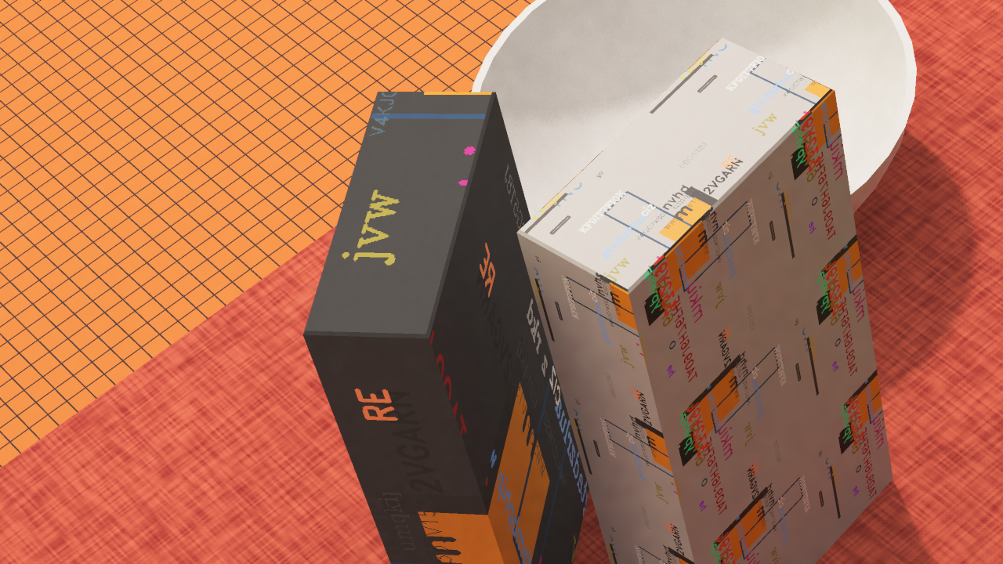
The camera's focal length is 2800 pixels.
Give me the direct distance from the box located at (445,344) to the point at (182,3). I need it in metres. About 1.465 meters, straight-line.
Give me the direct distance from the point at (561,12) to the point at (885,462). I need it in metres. About 0.216 meters, straight-line.
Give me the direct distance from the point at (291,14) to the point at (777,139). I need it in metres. About 1.425 meters, straight-line.
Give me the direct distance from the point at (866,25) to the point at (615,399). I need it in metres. About 0.247 meters, straight-line.
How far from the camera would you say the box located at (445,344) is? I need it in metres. Estimated at 0.739 meters.
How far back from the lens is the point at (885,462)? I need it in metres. About 0.866 meters from the camera.
